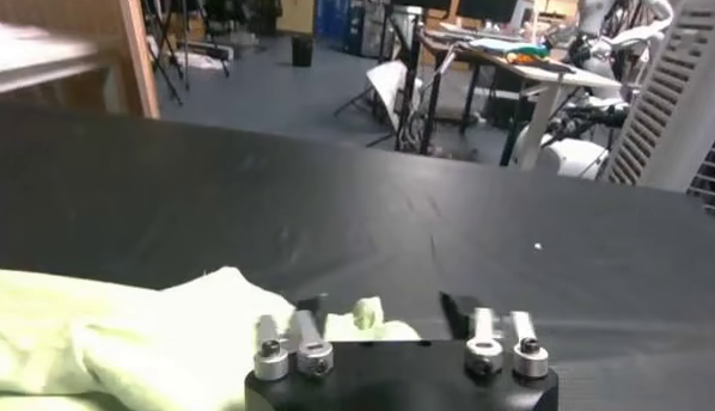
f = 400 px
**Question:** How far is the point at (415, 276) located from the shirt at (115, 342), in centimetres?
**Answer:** about 20.9 centimetres

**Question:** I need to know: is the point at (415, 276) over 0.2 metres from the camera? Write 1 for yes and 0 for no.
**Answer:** 1

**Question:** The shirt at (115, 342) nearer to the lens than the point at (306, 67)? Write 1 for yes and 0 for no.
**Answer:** 1

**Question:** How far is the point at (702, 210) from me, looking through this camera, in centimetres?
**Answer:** about 49.1 centimetres

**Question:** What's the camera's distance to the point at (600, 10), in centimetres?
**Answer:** about 221.3 centimetres

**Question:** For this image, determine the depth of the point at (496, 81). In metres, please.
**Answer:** about 3.653 metres

